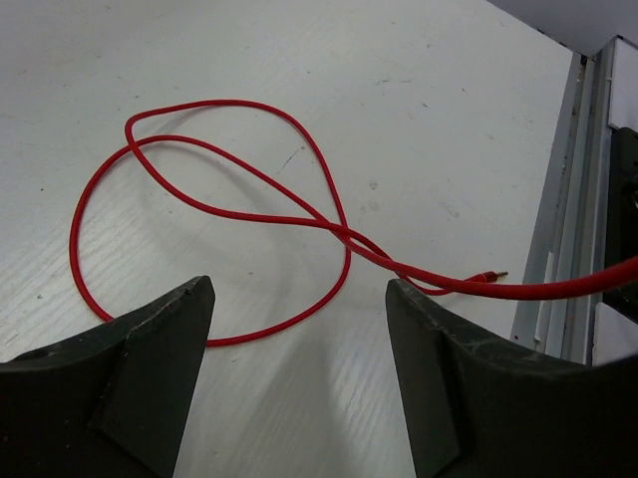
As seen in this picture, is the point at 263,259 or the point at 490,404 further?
the point at 263,259

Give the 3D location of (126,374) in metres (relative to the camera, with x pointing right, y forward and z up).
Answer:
(-0.041, 0.085, -0.029)

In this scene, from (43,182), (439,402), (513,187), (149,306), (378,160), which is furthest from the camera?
(513,187)

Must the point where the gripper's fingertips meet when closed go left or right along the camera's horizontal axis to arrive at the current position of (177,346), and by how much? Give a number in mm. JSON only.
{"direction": "left", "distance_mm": 35}

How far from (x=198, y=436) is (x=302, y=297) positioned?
0.07 metres

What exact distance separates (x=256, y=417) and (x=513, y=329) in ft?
0.49

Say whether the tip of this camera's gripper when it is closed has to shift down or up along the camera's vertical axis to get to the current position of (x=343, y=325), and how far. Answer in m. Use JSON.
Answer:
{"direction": "down", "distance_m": 0.022}

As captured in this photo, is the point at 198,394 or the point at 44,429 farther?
the point at 198,394

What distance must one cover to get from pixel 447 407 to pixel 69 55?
257mm

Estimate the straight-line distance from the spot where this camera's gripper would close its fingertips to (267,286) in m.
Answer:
0.04

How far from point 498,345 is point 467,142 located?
0.23 m

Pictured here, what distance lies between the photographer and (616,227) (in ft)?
0.92

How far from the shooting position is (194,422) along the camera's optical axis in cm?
14.9

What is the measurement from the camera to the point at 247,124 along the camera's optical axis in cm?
23.1

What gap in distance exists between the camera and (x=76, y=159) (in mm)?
188

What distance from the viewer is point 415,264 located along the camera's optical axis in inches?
8.51

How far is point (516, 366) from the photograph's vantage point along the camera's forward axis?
0.07 m

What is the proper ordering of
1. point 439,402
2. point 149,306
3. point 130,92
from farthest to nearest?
point 130,92, point 149,306, point 439,402

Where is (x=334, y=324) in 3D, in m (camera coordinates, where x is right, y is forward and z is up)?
(0.011, 0.185, -0.038)

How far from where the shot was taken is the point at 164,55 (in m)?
0.24

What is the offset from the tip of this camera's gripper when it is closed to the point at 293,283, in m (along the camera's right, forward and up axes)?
(-0.003, 0.040, -0.003)

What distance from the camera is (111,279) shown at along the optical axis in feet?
0.54

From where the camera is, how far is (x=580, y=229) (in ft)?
0.94

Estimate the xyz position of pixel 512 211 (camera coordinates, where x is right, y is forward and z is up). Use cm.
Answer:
(13.5, 26.2, 2.1)

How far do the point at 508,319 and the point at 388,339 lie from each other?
3.06 inches

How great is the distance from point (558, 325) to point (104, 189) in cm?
26.0

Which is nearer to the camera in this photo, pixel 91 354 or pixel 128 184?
pixel 91 354
